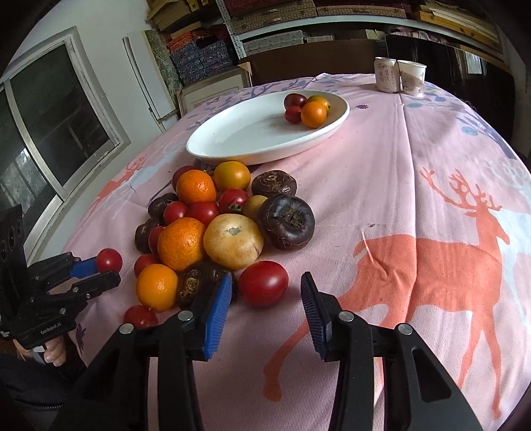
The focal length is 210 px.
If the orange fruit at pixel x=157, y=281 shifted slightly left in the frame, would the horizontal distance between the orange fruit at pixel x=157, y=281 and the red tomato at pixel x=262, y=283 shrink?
no
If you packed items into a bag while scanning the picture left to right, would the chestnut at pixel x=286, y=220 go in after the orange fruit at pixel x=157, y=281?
yes
